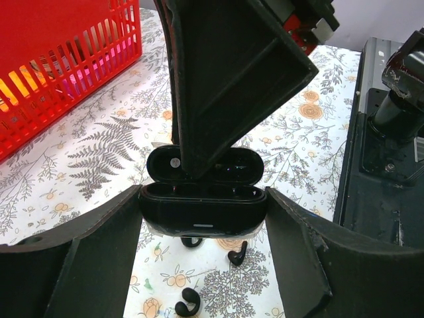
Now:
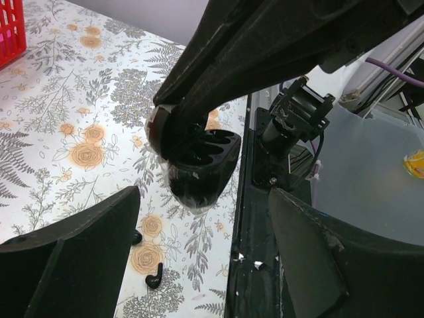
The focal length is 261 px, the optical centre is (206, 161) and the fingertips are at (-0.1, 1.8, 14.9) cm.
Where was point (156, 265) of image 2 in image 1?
[241, 243]
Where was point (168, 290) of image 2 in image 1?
[252, 271]
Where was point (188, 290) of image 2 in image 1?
[272, 276]
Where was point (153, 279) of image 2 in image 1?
[236, 255]
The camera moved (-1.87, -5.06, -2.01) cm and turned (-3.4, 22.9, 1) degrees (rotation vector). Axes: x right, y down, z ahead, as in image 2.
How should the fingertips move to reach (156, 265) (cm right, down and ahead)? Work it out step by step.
Same point in image 1: (241, 243)
Lens distortion: small
Corrected for the turn = (241, 243) rotated by (3.4, -22.9, -1) degrees = (136, 228)
Parallax in y = 228 - 265 = -37 px
Pixels from centre = 228 - 161 = 67 px
Depth = (focal length * move down - pixels from centre * move ahead) / parallax = (261 * (-5.06) - 67 * (-2.01)) / (-37) = (-1320.66 - (-134.67)) / (-37) = -1185.99 / (-37) = 32.1 cm
Right of the camera = (x - centre x) * depth / focal length = (156 - 206) * 32.1 / 261 = -6.1 cm
Down from the camera = (y - centre y) * depth / focal length = (265 - 161) * 32.1 / 261 = 12.8 cm
From the fingertips = (right, down, depth) - fingertips = (-6.1, 12.8, 32.1) - (-0.1, 1.8, 14.9) = (-6.0, 11.0, 17.2) cm
Would the fingertips close on that exact spot? no
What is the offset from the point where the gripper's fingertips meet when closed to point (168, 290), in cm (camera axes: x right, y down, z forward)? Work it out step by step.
Same point in image 1: (252, 271)
Lens distortion: small
Corrected for the turn = (252, 271) rotated by (3.4, -22.9, -1) degrees = (148, 254)
Parallax in y = 254 - 290 = -36 px
Pixels from centre = 254 - 161 = 93 px
Depth = (focal length * move down - pixels from centre * move ahead) / parallax = (261 * (-5.06) - 93 * (-2.01)) / (-36) = (-1320.66 - (-186.93)) / (-36) = -1133.73 / (-36) = 31.5 cm
Right of the camera ~ -4.6 cm
Down from the camera ~ 15.8 cm
From the fingertips = (right, down, depth) - fingertips = (-4.6, 15.8, 31.5) - (-0.1, 1.8, 14.9) = (-4.5, 14.0, 16.6) cm
Would the fingertips close on that exact spot? no
